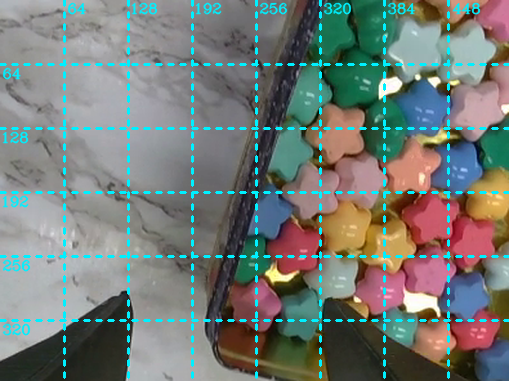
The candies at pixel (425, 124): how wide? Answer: 19 millimeters.
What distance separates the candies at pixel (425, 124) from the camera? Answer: 203 millimeters.
